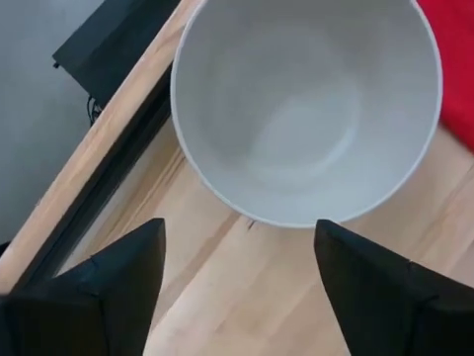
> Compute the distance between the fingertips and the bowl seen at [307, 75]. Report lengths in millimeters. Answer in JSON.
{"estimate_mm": 193}
